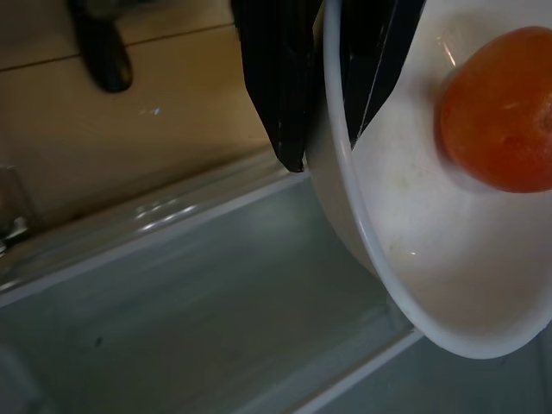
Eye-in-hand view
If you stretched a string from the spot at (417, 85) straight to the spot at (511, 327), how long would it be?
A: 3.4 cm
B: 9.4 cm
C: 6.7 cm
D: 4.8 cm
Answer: B
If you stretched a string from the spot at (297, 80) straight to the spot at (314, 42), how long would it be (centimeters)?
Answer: 0.8 cm
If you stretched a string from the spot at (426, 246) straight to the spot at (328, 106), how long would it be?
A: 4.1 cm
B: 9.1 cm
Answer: B
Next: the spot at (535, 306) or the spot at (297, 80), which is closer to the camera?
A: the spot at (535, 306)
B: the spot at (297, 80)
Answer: B
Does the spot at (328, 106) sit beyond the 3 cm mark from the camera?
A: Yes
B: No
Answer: A
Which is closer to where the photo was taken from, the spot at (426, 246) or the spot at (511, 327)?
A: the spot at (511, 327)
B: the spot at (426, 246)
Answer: A
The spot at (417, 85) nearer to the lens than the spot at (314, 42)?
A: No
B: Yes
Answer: A
